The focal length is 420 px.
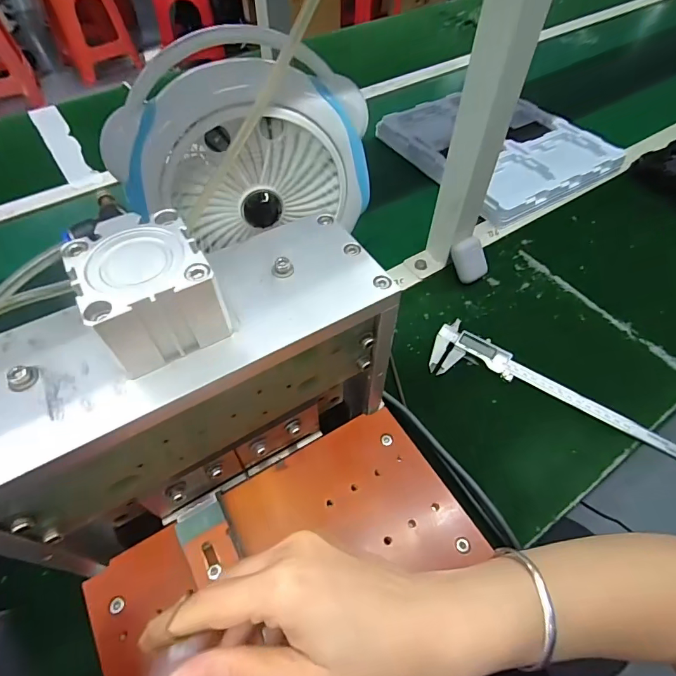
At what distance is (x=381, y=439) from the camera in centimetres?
31.5

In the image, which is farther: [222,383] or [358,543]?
[358,543]

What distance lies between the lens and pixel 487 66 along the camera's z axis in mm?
383

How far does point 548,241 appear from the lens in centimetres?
64.5

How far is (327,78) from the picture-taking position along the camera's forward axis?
39.1cm

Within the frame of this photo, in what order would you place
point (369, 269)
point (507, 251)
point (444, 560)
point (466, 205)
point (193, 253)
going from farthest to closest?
point (507, 251), point (466, 205), point (444, 560), point (369, 269), point (193, 253)

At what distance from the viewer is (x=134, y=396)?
188 mm

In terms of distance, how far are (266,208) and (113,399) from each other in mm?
279

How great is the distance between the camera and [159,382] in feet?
0.632

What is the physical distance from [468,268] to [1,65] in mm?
2635

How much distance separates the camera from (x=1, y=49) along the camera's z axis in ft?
6.446

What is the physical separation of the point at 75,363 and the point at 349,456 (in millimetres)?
188

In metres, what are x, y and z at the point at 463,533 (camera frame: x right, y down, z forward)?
(0.083, 0.129, 0.278)

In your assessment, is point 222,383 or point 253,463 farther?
point 253,463

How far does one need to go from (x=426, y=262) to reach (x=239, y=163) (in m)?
0.281

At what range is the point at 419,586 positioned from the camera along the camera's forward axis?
0.204 metres

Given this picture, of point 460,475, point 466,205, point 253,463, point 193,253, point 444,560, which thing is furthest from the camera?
point 466,205

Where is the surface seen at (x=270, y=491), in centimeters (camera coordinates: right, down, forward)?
(-4.7, 10.7, 29.3)

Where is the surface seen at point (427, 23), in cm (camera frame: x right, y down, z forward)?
(19.4, -68.4, 91.7)

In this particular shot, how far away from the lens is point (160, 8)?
223.8 cm

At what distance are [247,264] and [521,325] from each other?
400 mm

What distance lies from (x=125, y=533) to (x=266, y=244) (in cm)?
20.9
